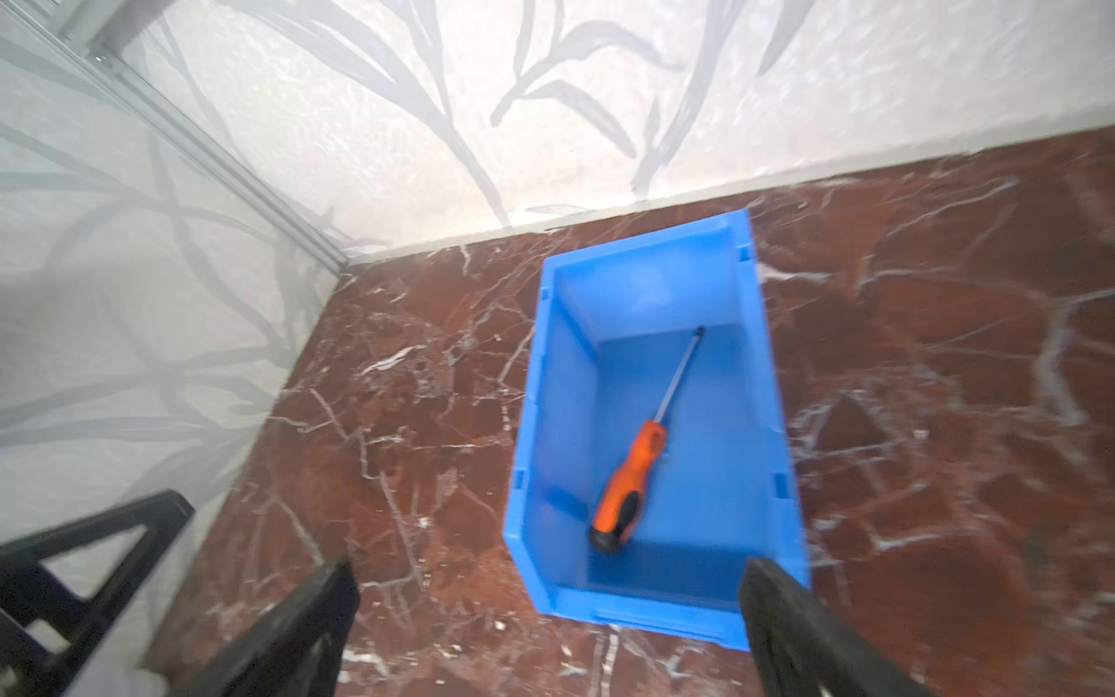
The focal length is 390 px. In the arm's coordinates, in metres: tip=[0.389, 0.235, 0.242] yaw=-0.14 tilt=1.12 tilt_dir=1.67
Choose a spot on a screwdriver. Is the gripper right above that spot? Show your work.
Screwdriver: at (625, 495)
Going straight down, the gripper lands at: (677, 607)
Offset right in the image ≈ -0.031 m
Offset up in the image ≈ 0.070 m
Image right, in the arm's axes = (cos(yaw), sin(yaw)) = (cos(-0.14), sin(-0.14)) = (0.990, -0.140)
Image up, in the arm's axes = (-sin(yaw), cos(yaw)) = (0.140, 0.990)
Move = offset right × image right + offset up × image up = -0.031 × (0.990, -0.140) + 0.070 × (0.140, 0.990) = (-0.021, 0.074) m
New position = tip + move = (0.389, 0.235) + (-0.021, 0.074) = (0.368, 0.309) m
Distance to move = √((-0.021)² + 0.074²) = 0.077 m
Lined up (within 0.02 m)? 0.077 ≥ 0.02, so no
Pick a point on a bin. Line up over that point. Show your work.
Bin: at (629, 296)
Going straight down, the gripper lands at: (677, 607)
Offset right in the image ≈ 0.002 m
Offset up in the image ≈ 0.214 m
Image right, in the arm's axes = (cos(yaw), sin(yaw)) = (cos(-0.14), sin(-0.14)) = (0.990, -0.140)
Image up, in the arm's axes = (-sin(yaw), cos(yaw)) = (0.140, 0.990)
Move = offset right × image right + offset up × image up = 0.002 × (0.990, -0.140) + 0.214 × (0.140, 0.990) = (0.032, 0.212) m
New position = tip + move = (0.389, 0.235) + (0.032, 0.212) = (0.421, 0.447) m
Distance to move = √(0.032² + 0.212²) = 0.214 m
Lined up already (within 0.02 m)? 0.214 ≥ 0.02, so no
